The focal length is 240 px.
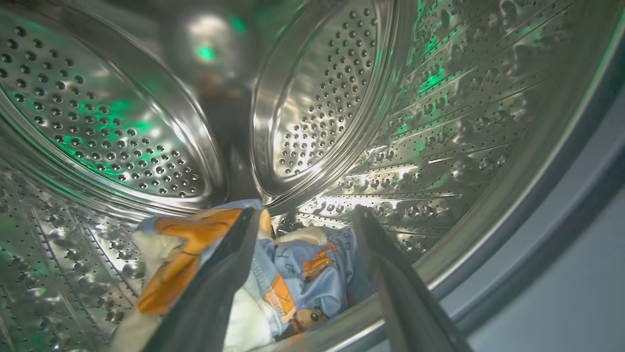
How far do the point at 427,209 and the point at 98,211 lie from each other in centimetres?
40.6

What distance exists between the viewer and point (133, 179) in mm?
329

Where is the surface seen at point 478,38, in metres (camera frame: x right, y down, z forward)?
(0.168, -0.139, 0.233)

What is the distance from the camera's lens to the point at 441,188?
0.889ft

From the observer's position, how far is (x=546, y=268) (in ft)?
0.365

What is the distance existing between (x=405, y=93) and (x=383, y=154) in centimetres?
8.6

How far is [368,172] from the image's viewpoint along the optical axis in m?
0.353

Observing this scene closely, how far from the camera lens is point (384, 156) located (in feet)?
1.105

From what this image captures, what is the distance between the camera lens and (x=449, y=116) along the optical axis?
270 mm

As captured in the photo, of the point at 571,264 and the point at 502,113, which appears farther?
the point at 502,113

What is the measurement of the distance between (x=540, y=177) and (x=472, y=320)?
82 mm

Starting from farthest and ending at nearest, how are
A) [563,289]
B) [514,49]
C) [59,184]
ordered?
[59,184]
[514,49]
[563,289]

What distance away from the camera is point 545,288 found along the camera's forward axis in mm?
109

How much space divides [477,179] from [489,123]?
2.26 inches

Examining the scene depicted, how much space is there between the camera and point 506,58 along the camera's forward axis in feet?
0.711

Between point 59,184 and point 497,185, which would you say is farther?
point 59,184

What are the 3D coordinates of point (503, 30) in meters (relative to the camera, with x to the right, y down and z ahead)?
(0.179, -0.136, 0.213)

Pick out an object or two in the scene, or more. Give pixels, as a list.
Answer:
- steel drum [317,98]
